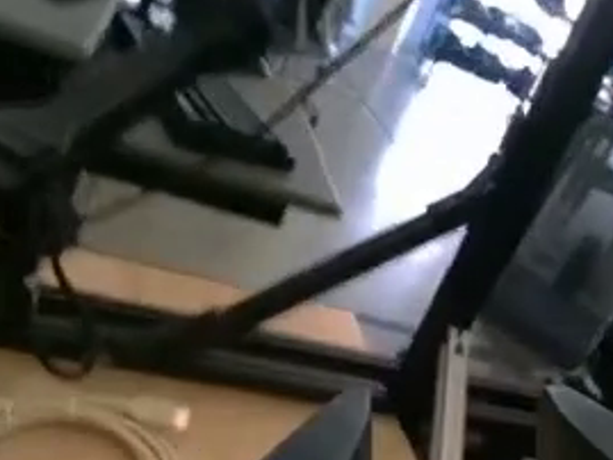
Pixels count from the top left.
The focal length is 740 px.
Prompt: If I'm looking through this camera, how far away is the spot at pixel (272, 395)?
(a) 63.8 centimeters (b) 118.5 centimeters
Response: (a) 63.8 centimeters

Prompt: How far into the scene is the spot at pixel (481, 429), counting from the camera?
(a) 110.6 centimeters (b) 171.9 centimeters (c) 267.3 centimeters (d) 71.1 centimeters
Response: (d) 71.1 centimeters

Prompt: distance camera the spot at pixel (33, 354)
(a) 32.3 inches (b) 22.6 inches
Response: (b) 22.6 inches

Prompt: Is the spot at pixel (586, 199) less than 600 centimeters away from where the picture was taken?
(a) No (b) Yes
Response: (b) Yes

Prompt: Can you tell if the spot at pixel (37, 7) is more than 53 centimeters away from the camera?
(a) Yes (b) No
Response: (a) Yes

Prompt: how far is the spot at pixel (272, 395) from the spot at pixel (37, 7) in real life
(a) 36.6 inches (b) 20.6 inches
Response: (b) 20.6 inches

